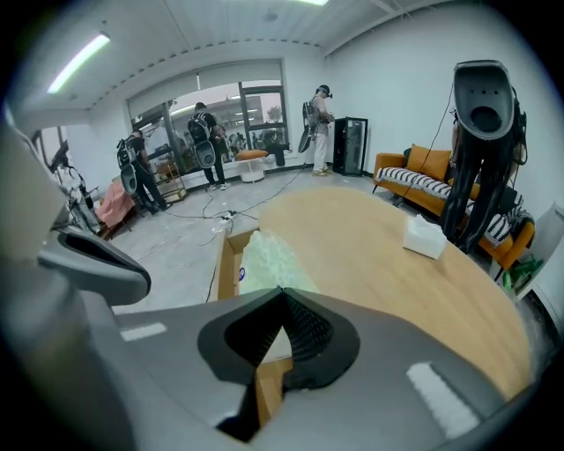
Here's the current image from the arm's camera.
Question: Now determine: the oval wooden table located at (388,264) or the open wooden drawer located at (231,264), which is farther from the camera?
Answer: The open wooden drawer, it's more distant.

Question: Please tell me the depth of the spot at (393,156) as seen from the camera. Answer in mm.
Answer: Somewhere near 1199 millimetres.

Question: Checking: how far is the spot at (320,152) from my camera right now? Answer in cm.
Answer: That's 200.9 centimetres.

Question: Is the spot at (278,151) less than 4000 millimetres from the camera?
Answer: Yes

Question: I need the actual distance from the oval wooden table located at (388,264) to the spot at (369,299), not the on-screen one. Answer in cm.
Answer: About 9.4 centimetres, straight-line.

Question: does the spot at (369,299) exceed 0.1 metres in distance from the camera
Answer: Yes

